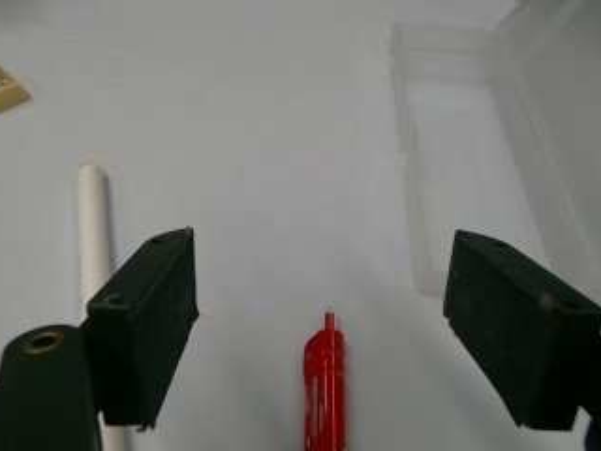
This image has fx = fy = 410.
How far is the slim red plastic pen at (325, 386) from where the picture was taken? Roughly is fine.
Around 15 centimeters.
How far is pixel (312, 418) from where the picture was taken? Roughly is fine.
Around 15 centimeters.
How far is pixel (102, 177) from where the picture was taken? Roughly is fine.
Around 21 centimeters.
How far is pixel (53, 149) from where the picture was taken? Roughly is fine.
Around 23 centimeters.
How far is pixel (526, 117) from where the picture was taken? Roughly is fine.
Around 27 centimeters.
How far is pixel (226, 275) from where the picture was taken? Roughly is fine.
Around 19 centimeters.
